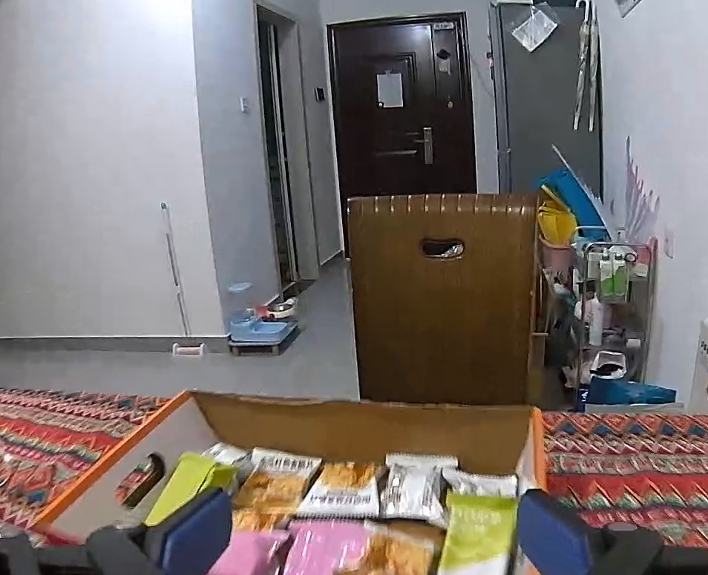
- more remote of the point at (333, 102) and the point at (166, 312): the point at (333, 102)
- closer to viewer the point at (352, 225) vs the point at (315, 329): the point at (352, 225)
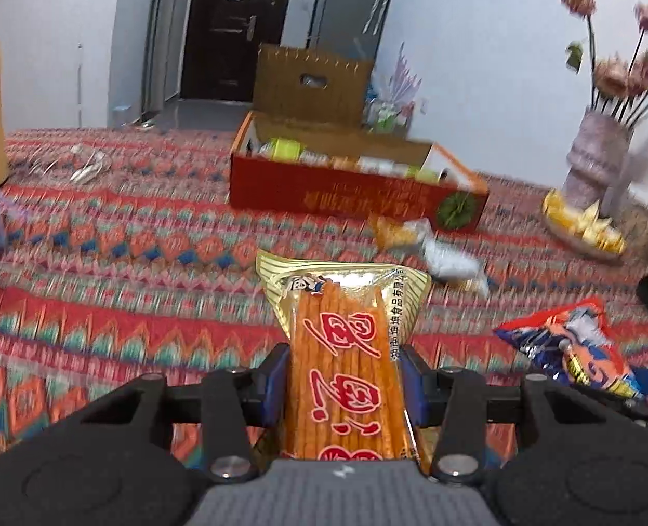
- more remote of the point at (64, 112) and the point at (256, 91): the point at (64, 112)
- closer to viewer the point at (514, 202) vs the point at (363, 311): the point at (363, 311)
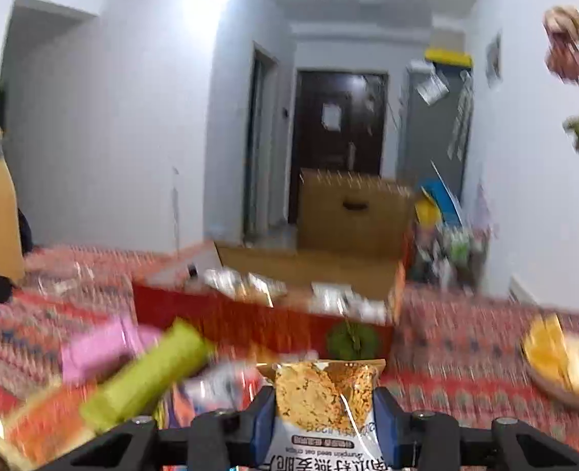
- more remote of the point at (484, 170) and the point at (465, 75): the point at (465, 75)
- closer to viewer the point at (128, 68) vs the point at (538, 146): the point at (538, 146)
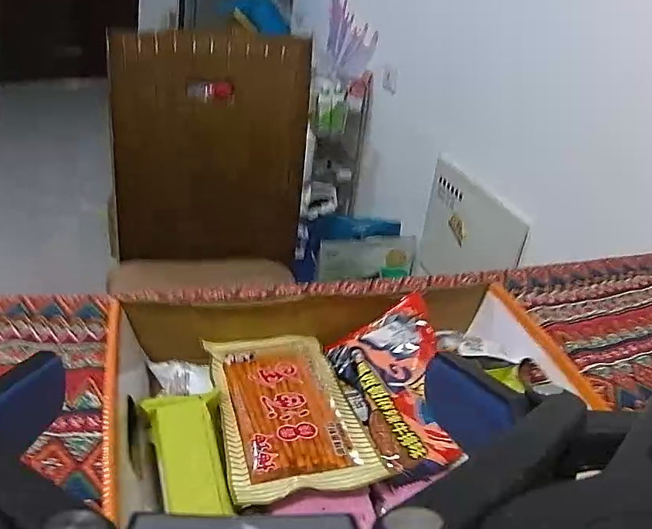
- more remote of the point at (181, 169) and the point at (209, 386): the point at (181, 169)
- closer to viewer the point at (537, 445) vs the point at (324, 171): the point at (537, 445)
